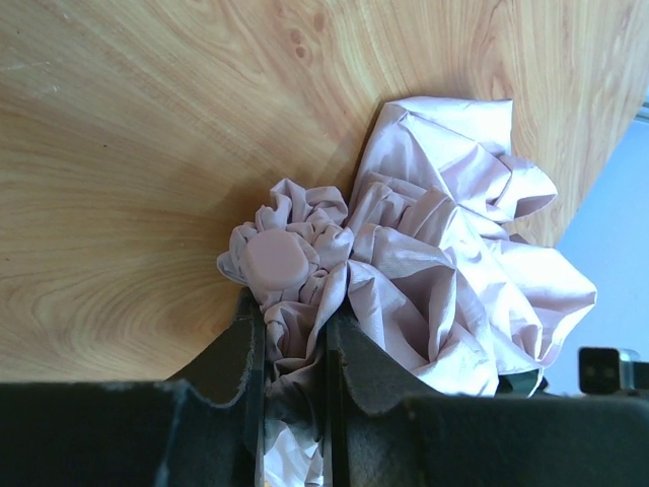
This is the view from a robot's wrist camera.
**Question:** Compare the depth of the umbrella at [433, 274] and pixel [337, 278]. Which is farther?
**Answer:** the umbrella at [433, 274]

